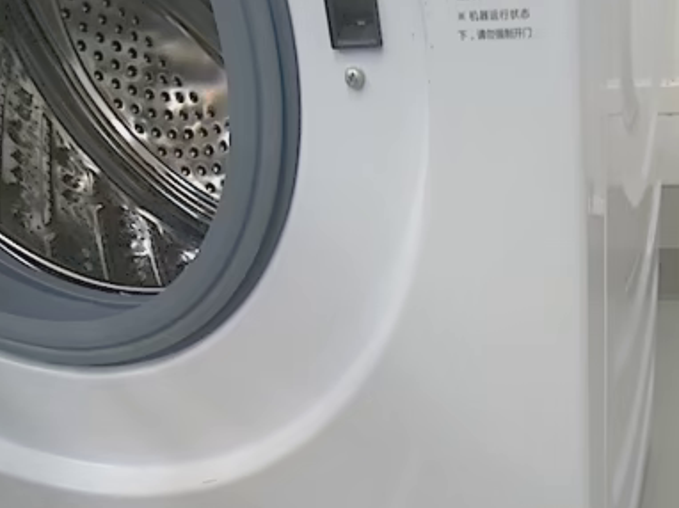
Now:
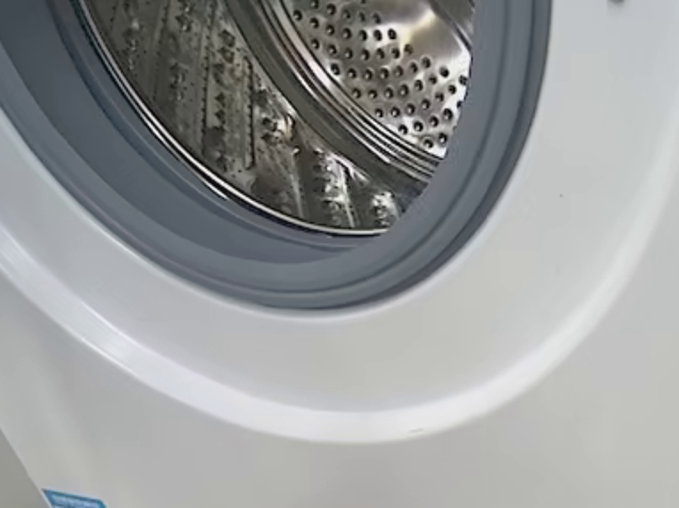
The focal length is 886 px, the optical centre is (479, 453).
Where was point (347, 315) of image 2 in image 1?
[132, 370]
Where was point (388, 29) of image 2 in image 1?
[189, 91]
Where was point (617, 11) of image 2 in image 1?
[358, 97]
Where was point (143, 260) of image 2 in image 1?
out of view
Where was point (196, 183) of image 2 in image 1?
out of view
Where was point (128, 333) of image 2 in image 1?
out of view
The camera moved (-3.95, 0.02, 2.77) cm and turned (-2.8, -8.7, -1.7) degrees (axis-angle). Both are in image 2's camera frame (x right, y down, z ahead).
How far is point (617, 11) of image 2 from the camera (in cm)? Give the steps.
Same point in image 1: (358, 97)
Lens distortion: small
With the camera's turn undone = (358, 97) rotated by (2.8, 8.7, 1.7) degrees = (504, 47)
Disparity in x = 504 - 617 = -113 px
Pixels from centre = 504 - 479 = 25 px
Depth = (focal length * move right - pixels from centre * move ahead) / disparity = (886 * (-3.95) - 25 * 2.77) / (-113) = (-3499.7 - 69.25) / (-113) = -3568.95 / (-113) = 31.6 cm
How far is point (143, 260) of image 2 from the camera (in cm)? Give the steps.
Same point in image 1: out of view, so can't triangulate
Depth by eye ~ 48.5 cm
